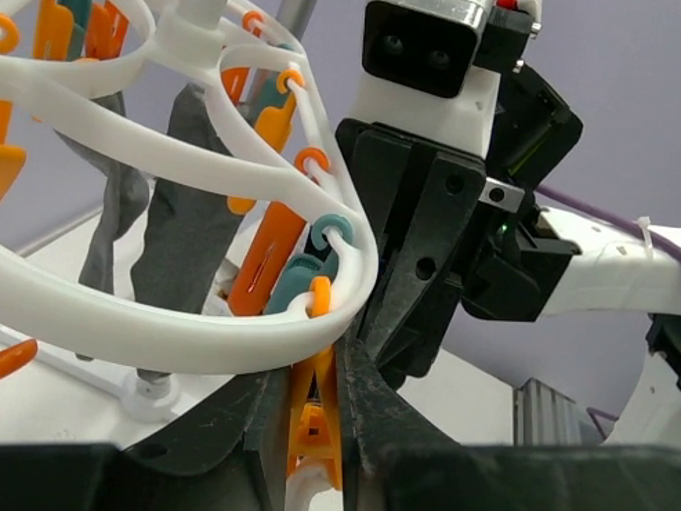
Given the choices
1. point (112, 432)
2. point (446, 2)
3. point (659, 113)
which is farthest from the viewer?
point (659, 113)

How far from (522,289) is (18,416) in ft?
1.547

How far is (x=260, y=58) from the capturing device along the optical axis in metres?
0.214

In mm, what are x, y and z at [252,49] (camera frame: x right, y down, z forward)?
(-34, -80, 214)

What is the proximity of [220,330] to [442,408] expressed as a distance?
2.400 ft

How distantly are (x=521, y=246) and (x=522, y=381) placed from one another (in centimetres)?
69.5

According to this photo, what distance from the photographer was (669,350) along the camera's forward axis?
0.466 metres

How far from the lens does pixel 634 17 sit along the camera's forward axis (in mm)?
646

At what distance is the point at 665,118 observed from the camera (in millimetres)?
683

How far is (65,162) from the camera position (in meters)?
0.687

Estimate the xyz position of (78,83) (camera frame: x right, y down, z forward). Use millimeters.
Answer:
(-74, -49, 154)

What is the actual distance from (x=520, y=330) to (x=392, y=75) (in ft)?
2.508

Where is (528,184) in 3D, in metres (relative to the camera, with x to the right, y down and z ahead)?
(0.103, -0.039, 0.298)

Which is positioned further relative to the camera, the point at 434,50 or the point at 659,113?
the point at 659,113

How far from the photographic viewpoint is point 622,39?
0.659 metres

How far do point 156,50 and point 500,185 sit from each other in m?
0.139

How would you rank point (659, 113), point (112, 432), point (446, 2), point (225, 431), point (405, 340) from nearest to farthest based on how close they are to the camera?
1. point (225, 431)
2. point (446, 2)
3. point (405, 340)
4. point (112, 432)
5. point (659, 113)

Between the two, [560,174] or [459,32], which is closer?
[459,32]

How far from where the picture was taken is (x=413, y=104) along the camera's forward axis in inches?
8.57

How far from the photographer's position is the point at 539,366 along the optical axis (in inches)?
36.17

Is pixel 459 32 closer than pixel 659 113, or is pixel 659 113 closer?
pixel 459 32

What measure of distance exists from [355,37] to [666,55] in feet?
1.280

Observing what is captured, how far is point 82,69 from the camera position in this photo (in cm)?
15.5
